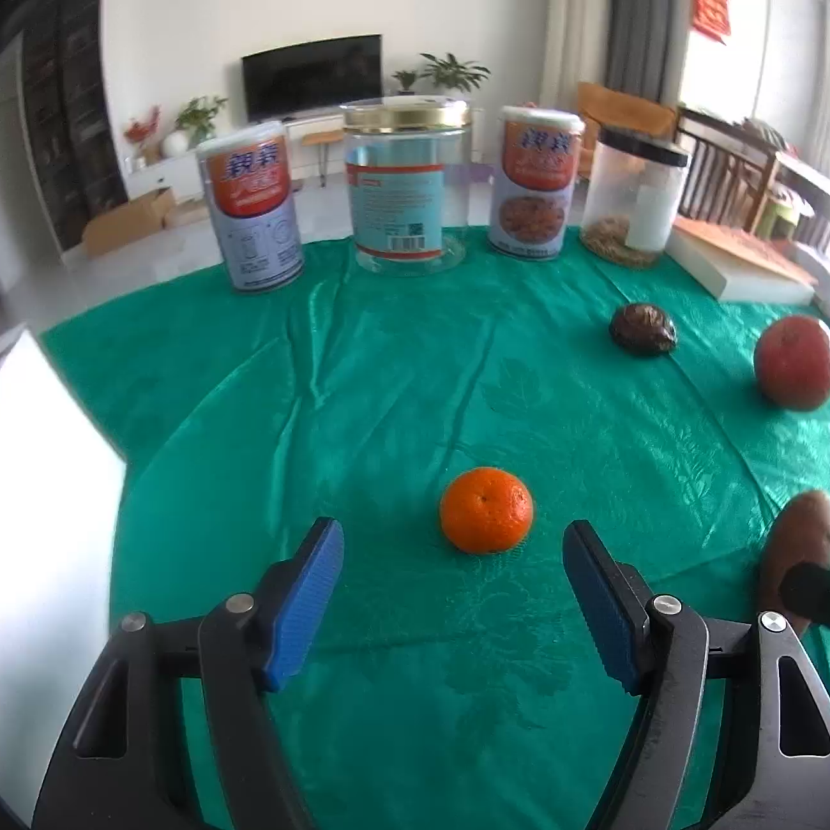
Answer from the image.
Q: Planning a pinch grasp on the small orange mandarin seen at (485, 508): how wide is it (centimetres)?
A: 3.5 cm
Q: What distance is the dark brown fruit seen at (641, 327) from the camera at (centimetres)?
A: 21.9 cm
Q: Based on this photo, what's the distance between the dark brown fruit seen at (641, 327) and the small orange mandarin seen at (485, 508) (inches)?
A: 6.3 in
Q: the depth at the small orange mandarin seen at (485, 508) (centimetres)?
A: 13.8 cm
